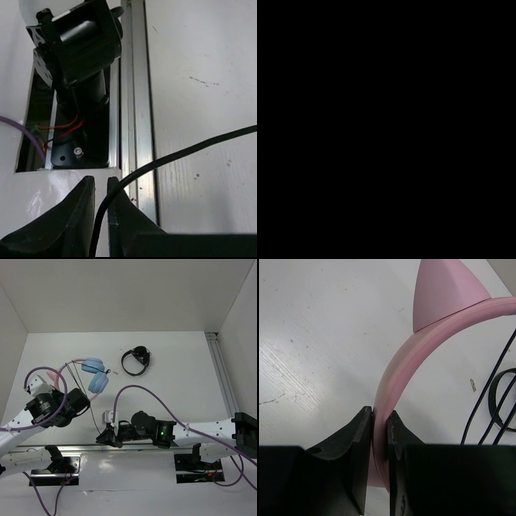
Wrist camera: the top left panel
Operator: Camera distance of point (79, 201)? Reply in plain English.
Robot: Its depth is about 10.5 centimetres.
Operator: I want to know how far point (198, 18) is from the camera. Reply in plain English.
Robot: Its depth is about 48.4 centimetres.
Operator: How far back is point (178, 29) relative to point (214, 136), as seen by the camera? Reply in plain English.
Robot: By about 10.2 centimetres.
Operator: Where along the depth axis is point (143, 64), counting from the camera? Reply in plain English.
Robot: It's 44.6 centimetres away.
